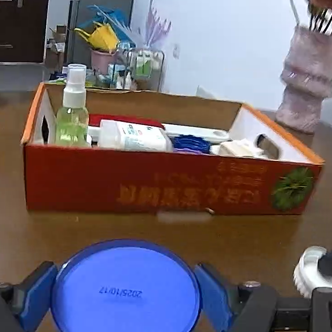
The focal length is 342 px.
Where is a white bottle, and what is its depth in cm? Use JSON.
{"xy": [134, 136], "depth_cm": 39.8}
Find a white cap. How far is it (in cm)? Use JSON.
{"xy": [312, 273], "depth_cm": 21.0}
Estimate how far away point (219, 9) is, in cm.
145.2
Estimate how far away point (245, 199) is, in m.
0.350
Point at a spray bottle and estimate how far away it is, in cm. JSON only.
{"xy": [72, 114], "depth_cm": 32.3}
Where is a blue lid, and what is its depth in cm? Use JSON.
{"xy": [125, 298], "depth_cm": 13.7}
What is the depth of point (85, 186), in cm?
31.1
